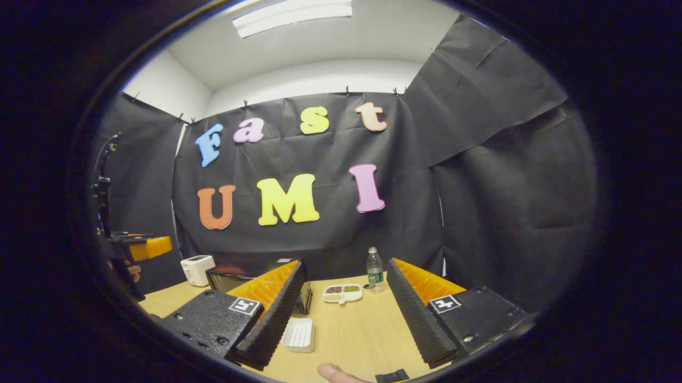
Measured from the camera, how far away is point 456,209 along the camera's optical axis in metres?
0.809

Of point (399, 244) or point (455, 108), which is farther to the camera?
point (399, 244)

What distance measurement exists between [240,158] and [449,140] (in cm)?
130.1

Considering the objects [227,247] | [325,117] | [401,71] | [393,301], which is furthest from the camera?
[401,71]

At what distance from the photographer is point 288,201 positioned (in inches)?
37.53

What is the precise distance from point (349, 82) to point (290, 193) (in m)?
1.325

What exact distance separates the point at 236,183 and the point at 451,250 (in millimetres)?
1418

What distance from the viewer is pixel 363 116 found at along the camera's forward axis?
44.09 inches

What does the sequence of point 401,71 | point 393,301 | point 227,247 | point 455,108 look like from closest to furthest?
point 393,301
point 455,108
point 227,247
point 401,71

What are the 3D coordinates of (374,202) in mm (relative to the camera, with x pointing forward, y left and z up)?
(968, -181, -55)

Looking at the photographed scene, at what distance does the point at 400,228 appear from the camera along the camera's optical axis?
0.958 metres

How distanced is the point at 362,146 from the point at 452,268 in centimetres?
106.5

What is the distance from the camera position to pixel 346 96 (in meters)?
1.186

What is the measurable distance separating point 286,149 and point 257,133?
279 mm

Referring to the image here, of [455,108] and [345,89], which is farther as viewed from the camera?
[345,89]

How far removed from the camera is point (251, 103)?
1.194 m

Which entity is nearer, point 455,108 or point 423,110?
point 455,108

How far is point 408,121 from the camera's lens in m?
1.102

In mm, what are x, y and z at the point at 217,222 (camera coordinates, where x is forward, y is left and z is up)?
(874, 804, -206)

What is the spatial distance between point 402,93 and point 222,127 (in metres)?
1.586

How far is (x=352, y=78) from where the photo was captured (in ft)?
4.430

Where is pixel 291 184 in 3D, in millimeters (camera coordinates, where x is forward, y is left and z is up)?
(983, 302, 67)

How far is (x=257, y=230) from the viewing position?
2.961 ft
